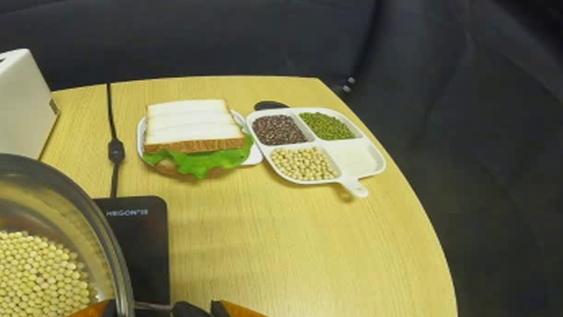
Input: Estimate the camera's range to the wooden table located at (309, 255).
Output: around 23.8 centimeters
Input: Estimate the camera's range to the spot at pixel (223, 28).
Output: around 53.6 centimeters
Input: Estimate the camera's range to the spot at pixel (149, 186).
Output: around 25.0 centimeters
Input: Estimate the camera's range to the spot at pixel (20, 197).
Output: around 13.0 centimeters
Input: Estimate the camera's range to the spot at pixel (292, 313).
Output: around 19.3 centimeters
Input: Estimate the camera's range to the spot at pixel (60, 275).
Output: around 12.5 centimeters
